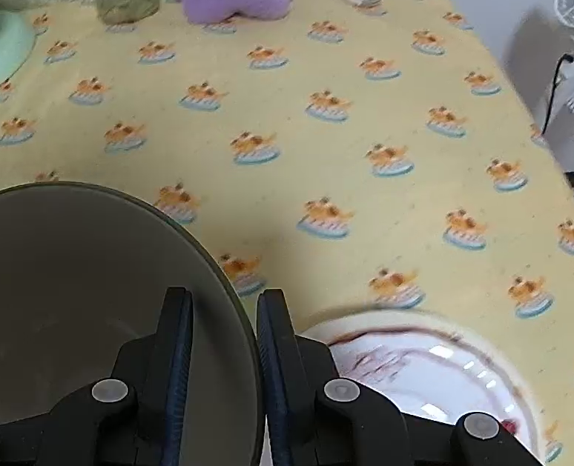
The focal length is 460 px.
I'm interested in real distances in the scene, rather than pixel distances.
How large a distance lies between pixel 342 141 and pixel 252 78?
110 millimetres

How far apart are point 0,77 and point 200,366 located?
1.485 feet

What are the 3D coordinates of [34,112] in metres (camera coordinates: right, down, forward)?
(-0.244, -0.115, 0.385)

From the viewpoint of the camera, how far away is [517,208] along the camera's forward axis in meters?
0.362

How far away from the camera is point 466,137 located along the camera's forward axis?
39.8 centimetres

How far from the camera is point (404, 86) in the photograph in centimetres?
42.4

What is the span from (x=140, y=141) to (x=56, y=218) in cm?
26.7

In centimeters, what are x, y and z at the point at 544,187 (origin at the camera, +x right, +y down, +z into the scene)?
(24.1, -3.6, 37.6)

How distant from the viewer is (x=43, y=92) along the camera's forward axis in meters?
0.398

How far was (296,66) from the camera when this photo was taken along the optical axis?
1.405ft

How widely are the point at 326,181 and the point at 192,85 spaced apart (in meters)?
0.161

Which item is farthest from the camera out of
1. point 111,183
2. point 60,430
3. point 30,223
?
point 111,183

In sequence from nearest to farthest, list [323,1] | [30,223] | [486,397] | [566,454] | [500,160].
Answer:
[30,223] → [486,397] → [566,454] → [500,160] → [323,1]

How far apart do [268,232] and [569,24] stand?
0.510m

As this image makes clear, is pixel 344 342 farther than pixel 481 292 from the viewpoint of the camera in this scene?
No

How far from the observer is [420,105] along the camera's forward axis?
41.2 centimetres

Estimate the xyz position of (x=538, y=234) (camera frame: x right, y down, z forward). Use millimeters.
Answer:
(217, 6, 351)

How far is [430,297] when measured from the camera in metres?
0.320

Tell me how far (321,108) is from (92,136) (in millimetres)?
209

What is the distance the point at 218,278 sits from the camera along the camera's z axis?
4.32 inches

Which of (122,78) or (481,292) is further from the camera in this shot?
(122,78)

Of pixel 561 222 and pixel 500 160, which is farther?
pixel 500 160

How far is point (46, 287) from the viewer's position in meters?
0.135
